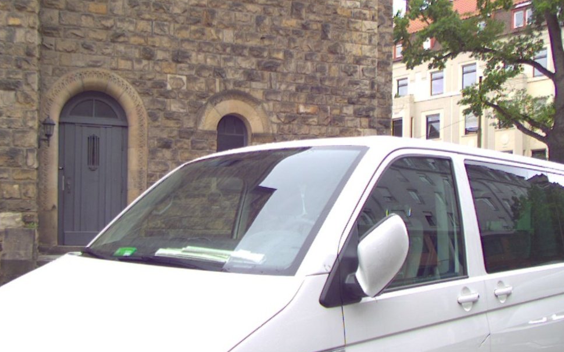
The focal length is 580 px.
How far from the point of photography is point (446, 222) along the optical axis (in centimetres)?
302

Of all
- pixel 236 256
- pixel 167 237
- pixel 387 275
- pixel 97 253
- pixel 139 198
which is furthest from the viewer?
pixel 139 198

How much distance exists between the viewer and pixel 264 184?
406cm

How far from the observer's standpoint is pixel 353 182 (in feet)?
7.53

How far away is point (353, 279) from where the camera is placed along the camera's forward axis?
127 inches

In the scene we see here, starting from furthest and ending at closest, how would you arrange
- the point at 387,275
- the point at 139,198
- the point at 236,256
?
the point at 139,198 → the point at 387,275 → the point at 236,256

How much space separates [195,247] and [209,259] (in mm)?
489

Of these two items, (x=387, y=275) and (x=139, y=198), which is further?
(x=139, y=198)

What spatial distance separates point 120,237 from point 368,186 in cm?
155

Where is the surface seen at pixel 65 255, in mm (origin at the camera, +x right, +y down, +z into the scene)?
(-1162, 415, 2993)

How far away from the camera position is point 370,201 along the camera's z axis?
2.38 metres

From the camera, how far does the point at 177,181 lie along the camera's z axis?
354 centimetres

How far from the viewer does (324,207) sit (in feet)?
7.46

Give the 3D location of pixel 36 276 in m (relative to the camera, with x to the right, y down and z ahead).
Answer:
(-1.12, 0.44, 2.54)

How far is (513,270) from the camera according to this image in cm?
320

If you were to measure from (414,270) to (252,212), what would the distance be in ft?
4.49

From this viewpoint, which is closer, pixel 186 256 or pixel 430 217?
pixel 186 256

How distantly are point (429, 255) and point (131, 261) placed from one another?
5.05 feet

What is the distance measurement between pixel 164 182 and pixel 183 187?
0.12 m

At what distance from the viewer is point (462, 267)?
2.86 meters

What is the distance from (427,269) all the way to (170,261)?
136 centimetres

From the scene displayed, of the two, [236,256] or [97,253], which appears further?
[97,253]

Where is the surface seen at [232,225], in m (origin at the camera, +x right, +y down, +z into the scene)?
(-0.35, 0.34, 4.01)
